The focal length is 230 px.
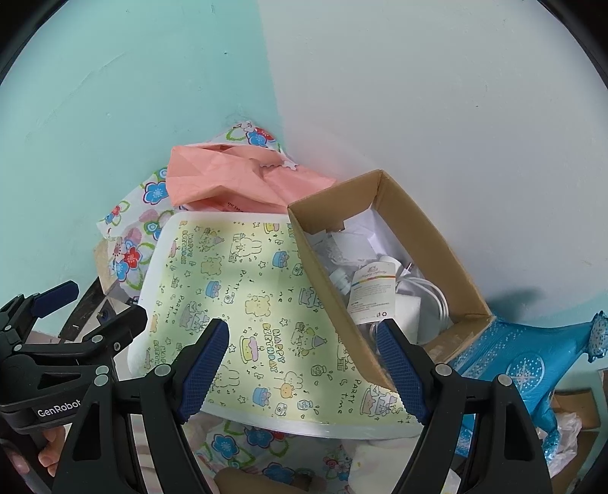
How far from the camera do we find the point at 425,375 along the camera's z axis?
6.9 centimetres

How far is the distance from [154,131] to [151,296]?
1.522ft

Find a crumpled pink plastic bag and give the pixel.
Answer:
(243, 182)

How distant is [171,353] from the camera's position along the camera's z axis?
25.9cm

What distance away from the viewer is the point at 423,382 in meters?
0.066

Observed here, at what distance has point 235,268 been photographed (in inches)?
13.14

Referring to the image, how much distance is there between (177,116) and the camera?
1.589ft

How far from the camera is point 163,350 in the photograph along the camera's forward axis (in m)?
0.258

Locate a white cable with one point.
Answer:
(442, 300)

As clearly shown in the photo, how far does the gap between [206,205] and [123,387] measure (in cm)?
42.6

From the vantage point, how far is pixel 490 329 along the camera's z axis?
11.31 inches

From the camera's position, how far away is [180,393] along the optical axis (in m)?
0.061

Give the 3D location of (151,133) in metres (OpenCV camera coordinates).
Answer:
(-0.408, -0.326, 0.466)

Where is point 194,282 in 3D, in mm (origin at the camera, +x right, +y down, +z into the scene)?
(-162, 41, 320)

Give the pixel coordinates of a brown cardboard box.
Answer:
(384, 274)
